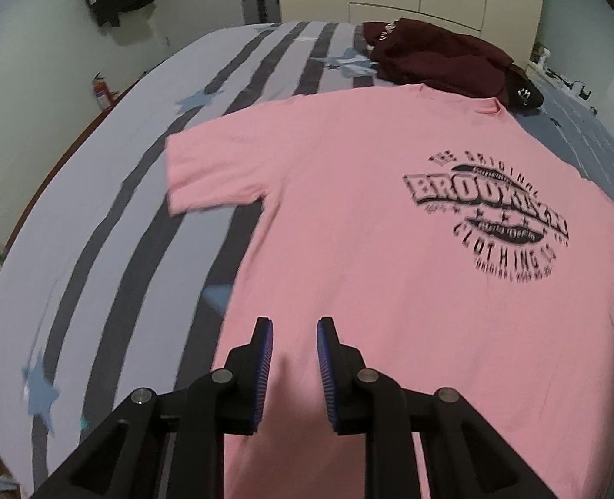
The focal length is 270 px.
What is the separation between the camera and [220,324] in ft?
0.699

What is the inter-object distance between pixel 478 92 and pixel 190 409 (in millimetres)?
585

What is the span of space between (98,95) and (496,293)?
2.242m

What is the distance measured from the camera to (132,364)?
0.632 feet

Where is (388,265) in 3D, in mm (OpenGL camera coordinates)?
(74, -14, -232)

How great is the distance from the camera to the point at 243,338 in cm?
20.4

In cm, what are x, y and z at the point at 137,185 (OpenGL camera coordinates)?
(-23.7, 9.0, -31.5)

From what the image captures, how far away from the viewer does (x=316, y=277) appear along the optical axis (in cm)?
22.8

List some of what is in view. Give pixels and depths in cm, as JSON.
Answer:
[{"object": "pink T-shirt", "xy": [389, 274], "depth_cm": 22.8}, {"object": "striped bedspread", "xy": [98, 239], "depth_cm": 27.1}]

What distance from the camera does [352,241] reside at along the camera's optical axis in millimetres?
245

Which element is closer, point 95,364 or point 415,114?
point 95,364

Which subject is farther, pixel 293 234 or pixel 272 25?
pixel 272 25

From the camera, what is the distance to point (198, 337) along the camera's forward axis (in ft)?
0.681

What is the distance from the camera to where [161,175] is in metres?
0.319

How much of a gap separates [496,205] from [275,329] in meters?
0.289

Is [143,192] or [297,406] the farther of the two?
[143,192]

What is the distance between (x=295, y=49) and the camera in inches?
21.60

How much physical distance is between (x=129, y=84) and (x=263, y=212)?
7.784 feet
